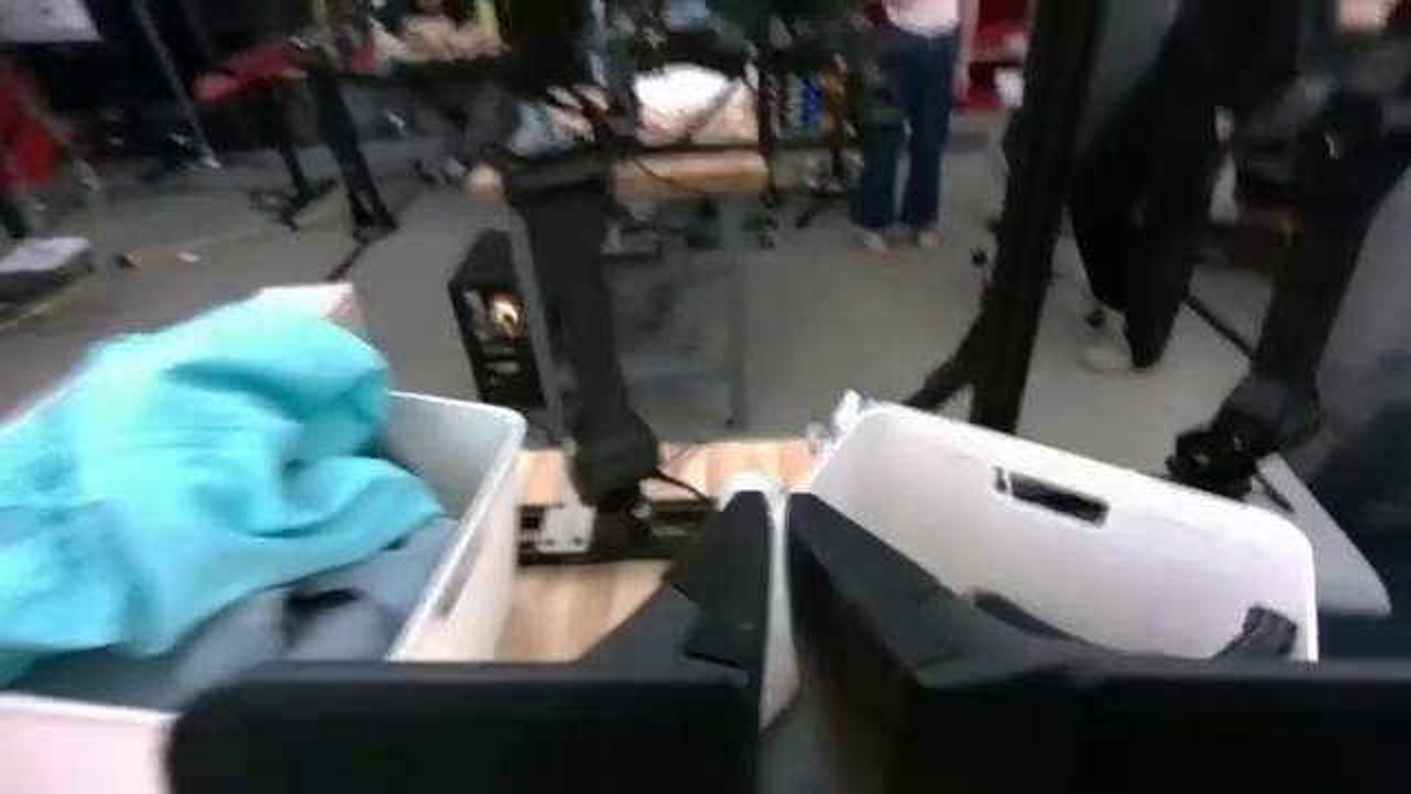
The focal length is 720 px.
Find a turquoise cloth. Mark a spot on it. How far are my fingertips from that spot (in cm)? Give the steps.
Where the fingertips would meet: at (778, 529), depth ≈ 11.0 cm
Turquoise cloth: at (199, 488), depth ≈ 36.7 cm
Ahead = object depth - fingertip depth = 36.7 - 11.0 = 25.7 cm
Right of the fingertips ≈ -27.6 cm
Down from the fingertips ≈ 2.5 cm
Distance = √(ahead² + right² + down²) = √(25.7² + (-27.6)² + 2.5²) = 37.8 cm
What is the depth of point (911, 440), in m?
0.524
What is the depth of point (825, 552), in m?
0.084
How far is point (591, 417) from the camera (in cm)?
64.5
